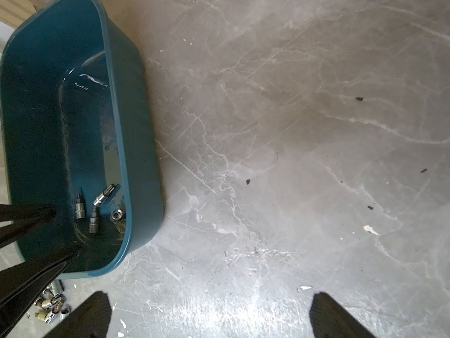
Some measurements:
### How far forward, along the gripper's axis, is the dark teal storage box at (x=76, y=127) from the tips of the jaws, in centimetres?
22.2 centimetres.

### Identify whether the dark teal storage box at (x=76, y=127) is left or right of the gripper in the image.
Left.

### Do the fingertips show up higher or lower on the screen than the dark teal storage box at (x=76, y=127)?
Lower.

